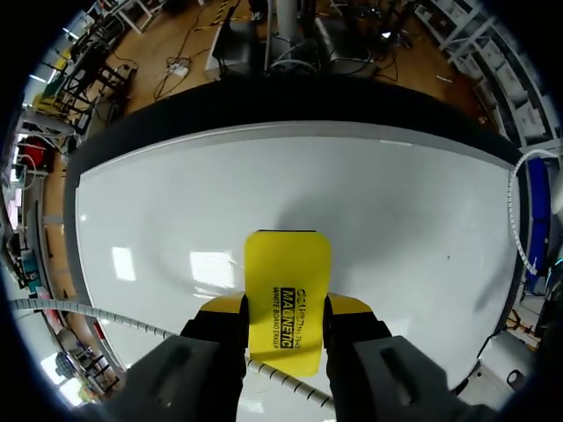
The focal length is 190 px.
I'd like the distance from the camera to the eraser located at (288,291). In cm, please.
9.3 cm.
Is distance camera to the spot at (206,214) smaller than 20 cm? Write 1 for yes and 0 for no.
1
The spot at (378,238) is how far from the camera? In cm, please.
15.3 cm.
From the camera, how far is the spot at (266,346)? In cm, please.
9.1 cm.
From where this photo was taken, how far away is the spot at (135,137)? In cm, please.
16.2 cm.
Depth of the spot at (290,330) from the viewer? In cm, please.
9.1 cm.
Please compute the straight-line distance between the spot at (290,330) and the spot at (197,126). In cm, please.
19.5 cm.
dist the spot at (266,346) to the spot at (135,137)? In cm, please.
26.4 cm.
